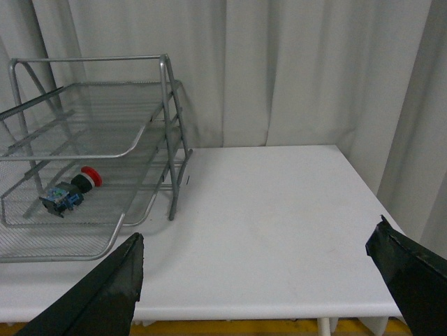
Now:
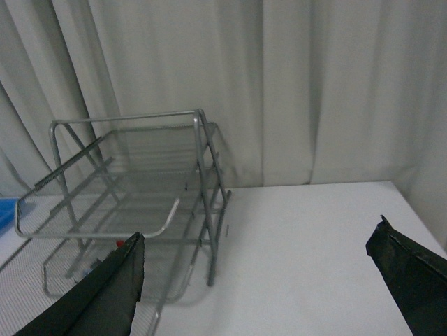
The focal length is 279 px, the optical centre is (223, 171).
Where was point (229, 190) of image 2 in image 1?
[191, 149]
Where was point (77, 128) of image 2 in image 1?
[37, 75]
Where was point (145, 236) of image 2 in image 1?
[111, 155]
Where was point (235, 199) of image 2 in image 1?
[196, 156]
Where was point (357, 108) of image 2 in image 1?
[307, 72]
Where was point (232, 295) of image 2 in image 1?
[192, 227]
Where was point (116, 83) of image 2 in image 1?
[81, 31]
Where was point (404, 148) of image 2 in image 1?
[346, 113]
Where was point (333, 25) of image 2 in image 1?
out of view
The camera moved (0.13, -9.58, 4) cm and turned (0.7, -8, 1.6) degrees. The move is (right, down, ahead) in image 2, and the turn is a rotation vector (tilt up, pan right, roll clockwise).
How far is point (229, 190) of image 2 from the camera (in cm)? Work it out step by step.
Same point in image 1: (191, 149)
Lens distortion: small
Corrected for the turn = (191, 149) rotated by (-0.7, 8, -1.6) degrees = (230, 153)
Disparity in y = 153 − 190 = -37 px
Pixels from centre = 153 − 171 = -18 px
Depth = (focal length × move down − pixels from centre × move ahead) ÷ disparity = (279 × (-9.58) − (-18) × 4) ÷ (-37) = (-2672.82 − (-72)) ÷ (-37) = -2600.82 ÷ (-37) = 70.3 cm
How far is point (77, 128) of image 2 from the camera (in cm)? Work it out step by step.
Same point in image 1: (37, 75)
Lens distortion: small
Corrected for the turn = (37, 75) rotated by (-0.7, 8, -1.6) degrees = (87, 90)
Disparity in y = 90 − 128 = -38 px
Pixels from centre = 90 − 171 = -81 px
Depth = (focal length × move down − pixels from centre × move ahead) ÷ disparity = (279 × (-9.58) − (-81) × 4) ÷ (-38) = (-2672.82 − (-324)) ÷ (-38) = -2348.82 ÷ (-38) = 61.8 cm
